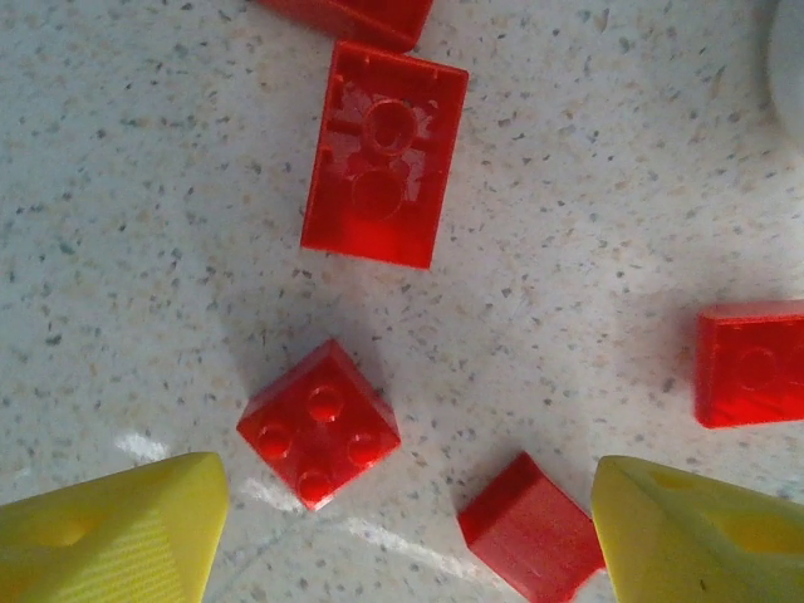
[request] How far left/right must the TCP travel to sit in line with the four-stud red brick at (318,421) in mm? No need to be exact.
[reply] 23 millimeters left
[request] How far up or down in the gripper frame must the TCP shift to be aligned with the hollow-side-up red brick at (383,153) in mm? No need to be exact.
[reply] 51 millimeters up
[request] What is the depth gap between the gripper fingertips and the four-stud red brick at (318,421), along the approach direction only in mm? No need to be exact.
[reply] 30 millimeters
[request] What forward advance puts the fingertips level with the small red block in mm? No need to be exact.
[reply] 31 millimeters
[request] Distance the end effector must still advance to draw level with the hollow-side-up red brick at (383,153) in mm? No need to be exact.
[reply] 51 millimeters
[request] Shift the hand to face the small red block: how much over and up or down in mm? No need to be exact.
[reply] 36 millimeters right / 52 millimeters down
